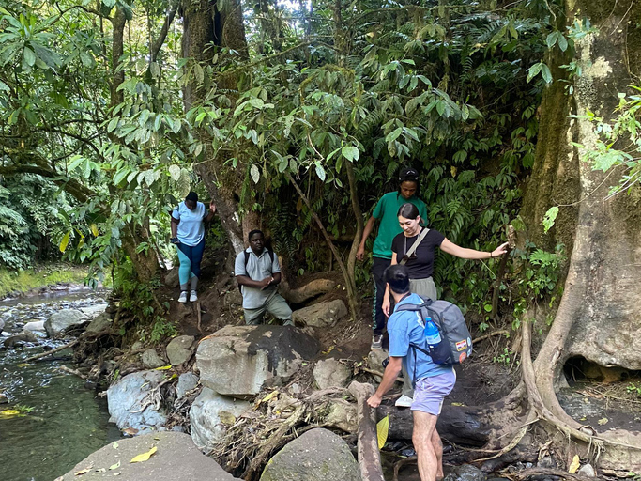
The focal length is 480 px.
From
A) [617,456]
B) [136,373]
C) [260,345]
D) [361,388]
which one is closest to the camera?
[617,456]

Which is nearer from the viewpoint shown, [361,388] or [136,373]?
[361,388]

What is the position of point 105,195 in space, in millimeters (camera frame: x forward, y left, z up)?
(5759, 2580, 535)

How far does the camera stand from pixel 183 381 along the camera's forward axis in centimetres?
683

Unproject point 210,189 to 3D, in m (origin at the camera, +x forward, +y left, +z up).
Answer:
(7.25, 1.66, 0.77)

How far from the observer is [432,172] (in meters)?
6.15

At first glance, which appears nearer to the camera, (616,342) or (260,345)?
(616,342)

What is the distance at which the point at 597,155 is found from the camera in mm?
3054

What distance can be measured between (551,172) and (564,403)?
2.14 metres

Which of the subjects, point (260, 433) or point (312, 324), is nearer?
point (260, 433)

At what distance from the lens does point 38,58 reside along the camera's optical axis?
12.4 feet

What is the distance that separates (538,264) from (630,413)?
1.43 metres

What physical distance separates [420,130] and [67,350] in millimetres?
8478

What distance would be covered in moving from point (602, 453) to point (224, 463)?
10.7 ft

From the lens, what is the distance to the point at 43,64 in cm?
376

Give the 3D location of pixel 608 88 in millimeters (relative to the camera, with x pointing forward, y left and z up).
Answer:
(4163, -2497, 1314)

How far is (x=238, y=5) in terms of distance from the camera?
6698mm

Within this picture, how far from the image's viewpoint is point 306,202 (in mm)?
6875

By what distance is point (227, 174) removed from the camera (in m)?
7.30

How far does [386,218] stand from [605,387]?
257cm

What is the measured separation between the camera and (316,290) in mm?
7266

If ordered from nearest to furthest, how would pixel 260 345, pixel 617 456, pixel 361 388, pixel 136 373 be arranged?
pixel 617 456 → pixel 361 388 → pixel 260 345 → pixel 136 373

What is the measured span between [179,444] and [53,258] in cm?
1706
